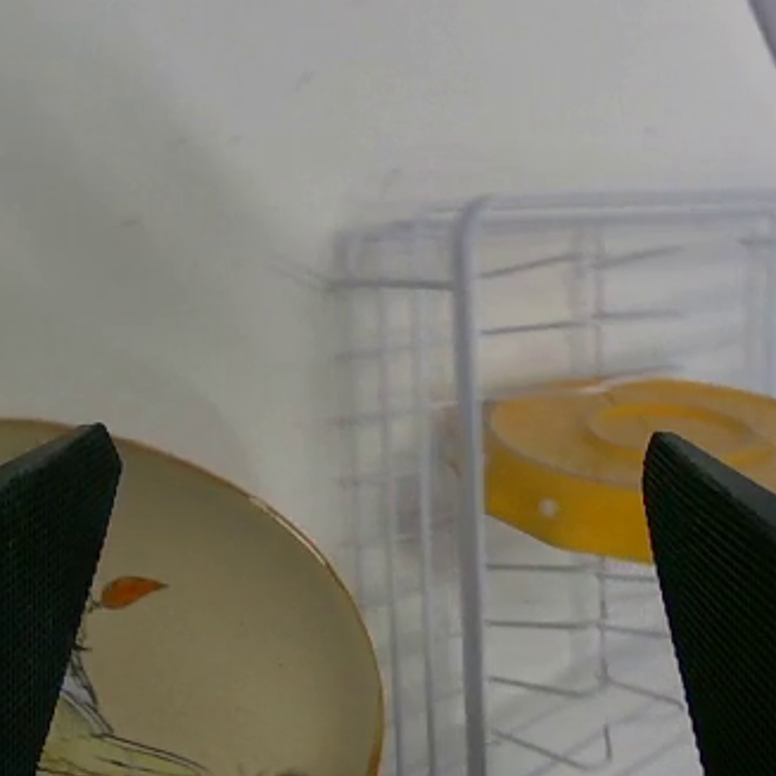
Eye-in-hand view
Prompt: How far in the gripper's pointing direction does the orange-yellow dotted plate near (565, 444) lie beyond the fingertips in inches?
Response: 5.5 inches forward.

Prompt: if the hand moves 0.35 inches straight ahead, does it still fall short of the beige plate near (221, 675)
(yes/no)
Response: Yes.

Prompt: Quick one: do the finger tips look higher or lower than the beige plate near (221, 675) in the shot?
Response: In the shot, the finger tips appear higher than the beige plate near (221, 675).

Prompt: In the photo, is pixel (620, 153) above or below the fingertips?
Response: Pixel (620, 153) appears above the fingertips in the photo.

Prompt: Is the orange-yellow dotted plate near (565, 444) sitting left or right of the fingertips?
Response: From what I can see, right.

